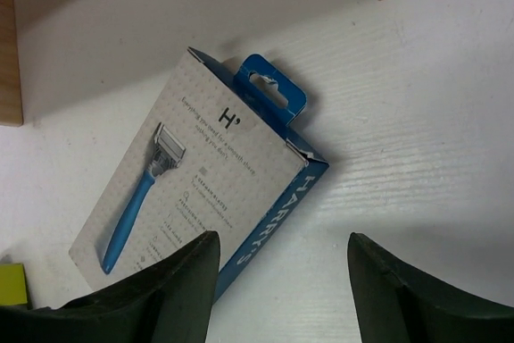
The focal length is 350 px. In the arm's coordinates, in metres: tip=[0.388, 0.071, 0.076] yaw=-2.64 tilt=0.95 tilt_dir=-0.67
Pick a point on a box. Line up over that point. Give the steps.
Box: pixel (215, 160)
Going straight down, the gripper lands at: (335, 219)
Offset right in the picture ≈ -0.063 m
Offset up in the picture ≈ 0.035 m
Picture right, in the arm's axes = (cos(yaw), sin(yaw)) = (cos(-2.64), sin(-2.64)) = (-0.877, -0.481)
Picture up, in the arm's axes = (-sin(yaw), cos(yaw)) = (0.481, -0.877)
Move = offset right × picture right + offset up × picture up = -0.063 × (-0.877, -0.481) + 0.035 × (0.481, -0.877) = (0.072, 0.000) m
Target = tip + move = (0.388, 0.071) + (0.072, 0.000) = (0.460, 0.071) m
Length of the move = √(0.072² + 0.000²) = 0.072 m
Already lined up (within 0.02 m)? 0.072 ≥ 0.02, so no
